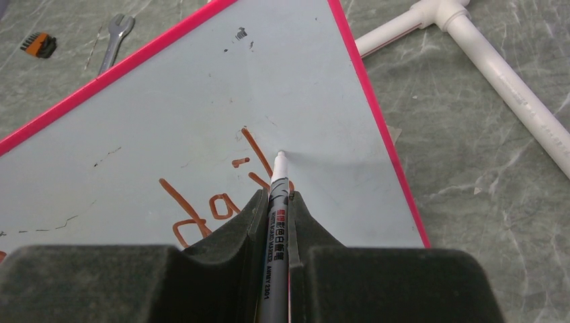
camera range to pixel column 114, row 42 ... 52.4 cm
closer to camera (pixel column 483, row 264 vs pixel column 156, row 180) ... pixel column 156, row 180
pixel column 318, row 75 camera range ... 17.3 cm
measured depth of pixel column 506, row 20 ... 37.3 cm
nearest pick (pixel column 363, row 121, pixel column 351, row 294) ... pixel column 351, row 294
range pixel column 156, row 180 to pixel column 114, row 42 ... 47.3 cm
